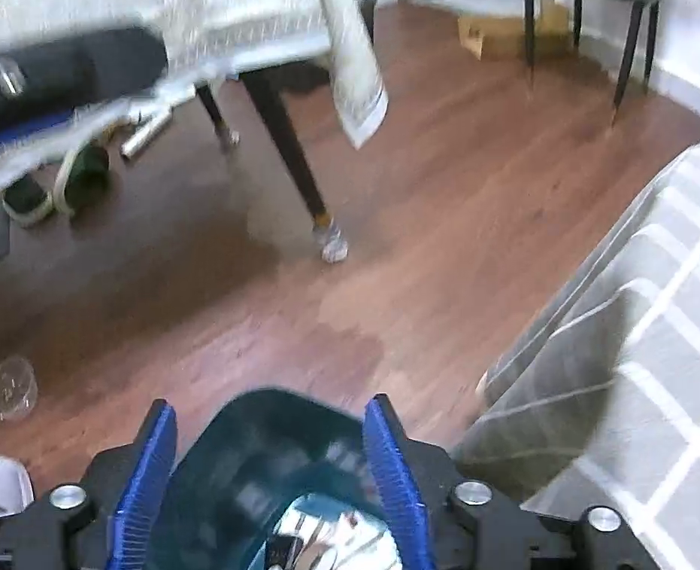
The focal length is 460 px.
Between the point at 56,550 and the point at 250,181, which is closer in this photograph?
the point at 56,550

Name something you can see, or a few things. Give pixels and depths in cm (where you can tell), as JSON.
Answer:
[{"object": "clear plastic cup", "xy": [10, 388]}, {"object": "bin", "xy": [271, 547], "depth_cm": 51.4}]

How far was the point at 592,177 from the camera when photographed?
1.010 meters

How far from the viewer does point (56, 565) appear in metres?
0.053

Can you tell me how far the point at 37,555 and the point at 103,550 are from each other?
1.2 centimetres

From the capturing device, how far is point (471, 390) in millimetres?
698

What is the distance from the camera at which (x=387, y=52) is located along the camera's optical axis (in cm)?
157.1

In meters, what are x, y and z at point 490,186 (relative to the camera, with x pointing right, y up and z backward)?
(0.326, 0.221, -1.008)

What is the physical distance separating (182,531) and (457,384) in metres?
0.468

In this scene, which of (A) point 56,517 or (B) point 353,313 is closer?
(A) point 56,517

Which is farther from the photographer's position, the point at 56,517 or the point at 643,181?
the point at 643,181

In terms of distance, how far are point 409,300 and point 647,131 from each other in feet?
3.276

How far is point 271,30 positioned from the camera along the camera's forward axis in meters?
0.470

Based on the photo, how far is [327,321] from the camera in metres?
0.806

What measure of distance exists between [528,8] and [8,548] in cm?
153.0

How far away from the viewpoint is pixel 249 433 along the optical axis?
44.1cm

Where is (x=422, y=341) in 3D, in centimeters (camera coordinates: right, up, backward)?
(12.3, -9.3, -76.5)

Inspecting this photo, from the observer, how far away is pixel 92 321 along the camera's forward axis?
84.6cm
